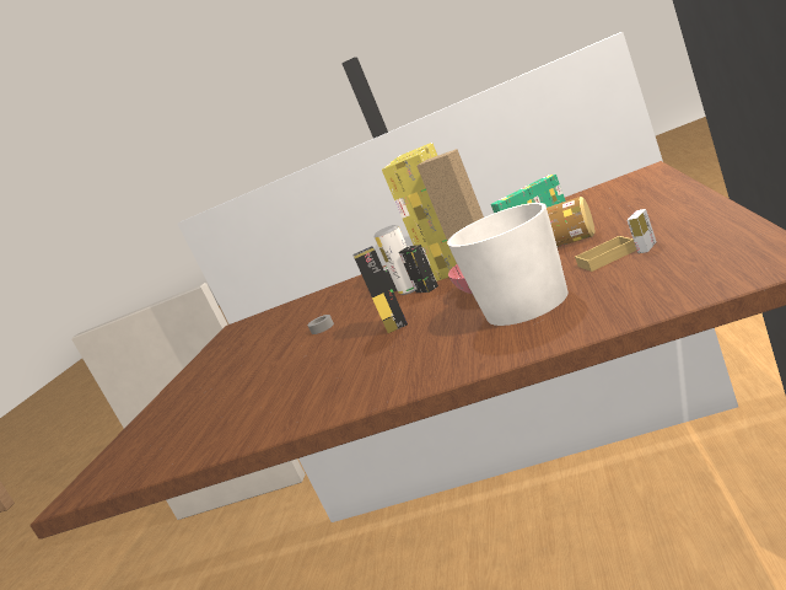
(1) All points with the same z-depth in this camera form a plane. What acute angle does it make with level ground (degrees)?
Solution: 75°
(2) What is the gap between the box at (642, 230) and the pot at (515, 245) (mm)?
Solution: 118 millimetres
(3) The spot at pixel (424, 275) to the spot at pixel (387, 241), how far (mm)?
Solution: 101 millimetres
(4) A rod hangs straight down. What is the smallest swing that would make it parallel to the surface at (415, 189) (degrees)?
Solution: 0°
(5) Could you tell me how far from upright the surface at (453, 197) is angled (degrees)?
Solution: 0°
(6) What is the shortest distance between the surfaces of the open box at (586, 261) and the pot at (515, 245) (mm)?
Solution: 51 millimetres
